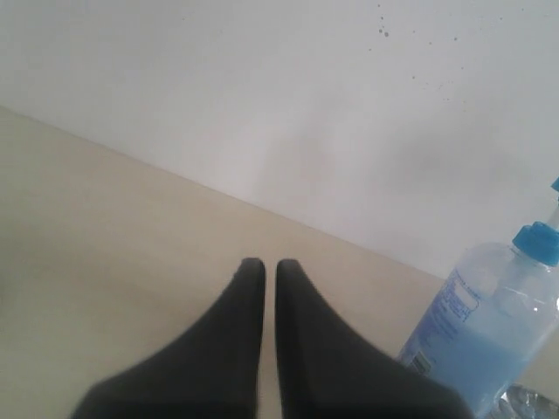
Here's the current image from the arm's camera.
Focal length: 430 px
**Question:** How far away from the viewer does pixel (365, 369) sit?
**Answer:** 6.4 cm

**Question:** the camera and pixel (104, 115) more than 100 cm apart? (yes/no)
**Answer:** no

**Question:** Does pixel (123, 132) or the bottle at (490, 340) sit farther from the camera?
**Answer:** pixel (123, 132)

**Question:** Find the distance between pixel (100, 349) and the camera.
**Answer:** 35.5 cm

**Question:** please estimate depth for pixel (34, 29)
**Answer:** 65.0 cm

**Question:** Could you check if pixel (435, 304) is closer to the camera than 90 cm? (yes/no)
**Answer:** yes

